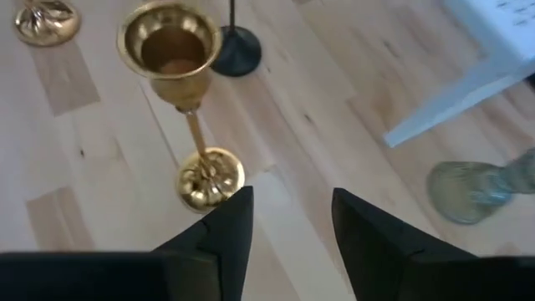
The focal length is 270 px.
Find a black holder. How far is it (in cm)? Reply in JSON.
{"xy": [236, 63], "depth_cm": 30.6}
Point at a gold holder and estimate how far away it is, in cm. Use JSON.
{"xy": [170, 36], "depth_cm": 9.7}
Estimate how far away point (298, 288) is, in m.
0.248
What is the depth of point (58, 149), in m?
0.264
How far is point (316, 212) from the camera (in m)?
0.272
